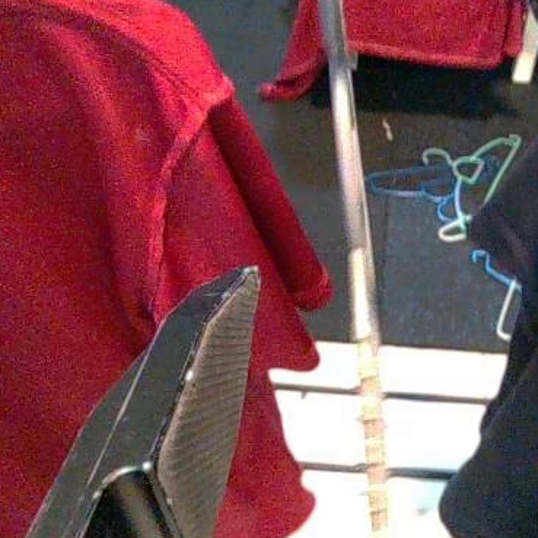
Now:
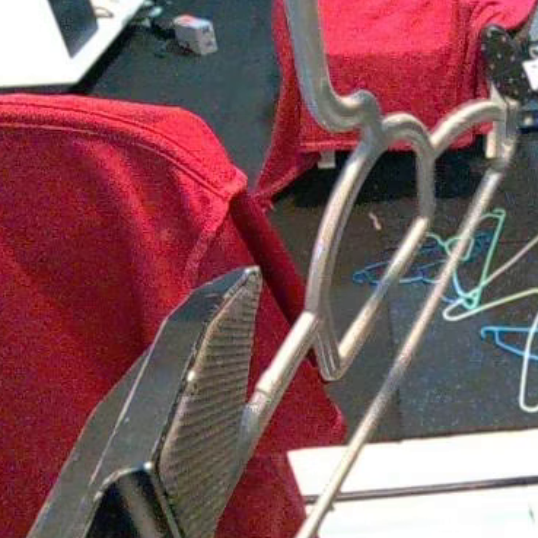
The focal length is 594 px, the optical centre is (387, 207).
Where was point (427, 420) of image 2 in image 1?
[406, 331]
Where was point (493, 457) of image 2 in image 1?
[462, 374]
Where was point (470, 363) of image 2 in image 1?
[456, 284]
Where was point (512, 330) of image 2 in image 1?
hidden
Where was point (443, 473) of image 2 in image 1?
[412, 382]
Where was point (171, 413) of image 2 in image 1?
on the gripper
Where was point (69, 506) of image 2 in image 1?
on the gripper
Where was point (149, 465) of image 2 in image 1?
on the gripper
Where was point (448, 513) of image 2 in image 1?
[409, 419]
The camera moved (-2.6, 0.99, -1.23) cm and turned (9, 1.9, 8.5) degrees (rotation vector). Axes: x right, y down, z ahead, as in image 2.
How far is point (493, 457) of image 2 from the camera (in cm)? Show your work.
Match in image 1: (462, 374)
Lens distortion: small
Corrected for the turn = (462, 374) rotated by (-9, -1.9, -8.5) degrees = (478, 466)
Disparity in x = 478 - 493 = -15 px
Pixels from centre = 478 - 387 = 91 px
Depth = (focal length · move right - pixels from centre · move ahead) / disparity = (594 · (-2.6) - 91 · (-1.23)) / (-15) = (-1544.4 - (-111.93)) / (-15) = -1432.47 / (-15) = 95.5 cm
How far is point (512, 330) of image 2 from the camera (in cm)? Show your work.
Match in image 1: hidden, so can't triangulate
Depth by eye ≈ 116.1 cm
